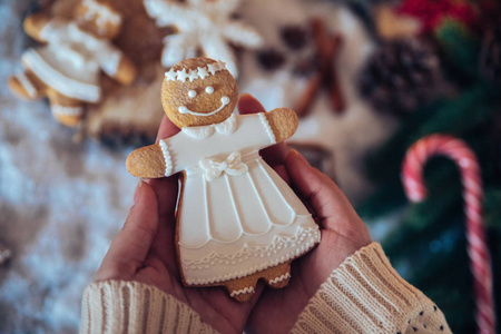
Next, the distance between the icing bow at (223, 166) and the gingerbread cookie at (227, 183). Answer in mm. Around 10 millimeters, point to point.
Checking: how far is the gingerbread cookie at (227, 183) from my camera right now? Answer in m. 0.276 meters.
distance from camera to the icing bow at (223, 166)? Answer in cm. 27.4 centimeters.
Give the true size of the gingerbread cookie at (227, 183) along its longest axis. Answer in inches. It's 5.3 inches long.
